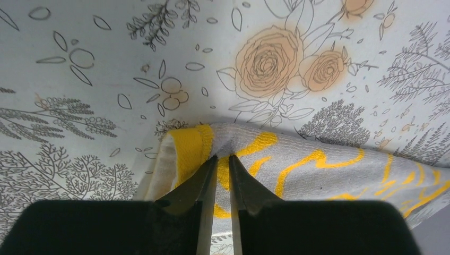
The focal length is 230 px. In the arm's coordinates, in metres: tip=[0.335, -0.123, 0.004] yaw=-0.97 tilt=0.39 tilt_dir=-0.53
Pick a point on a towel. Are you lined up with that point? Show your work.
Towel: pixel (310, 170)
Where the gripper would land: (220, 156)
Error right in the picture ≈ 0.078 m
Error up in the picture ≈ -0.040 m
Picture right, in the arm's axes = (cos(yaw), sin(yaw)) = (cos(-0.97), sin(-0.97)) = (0.565, -0.825)
Picture up, in the arm's axes = (-sin(yaw), cos(yaw)) = (0.825, 0.565)
Move = error right * picture right + error up * picture up = 0.078 * (0.565, -0.825) + (-0.040) * (0.825, 0.565) = (0.011, -0.087) m
New position = tip + move = (0.335, -0.123) + (0.011, -0.087) = (0.346, -0.210) m
Distance to move = sqrt(0.011^2 + (-0.087)^2) = 0.088 m
Lined up (within 0.02 m)? 0.088 >= 0.02, so no
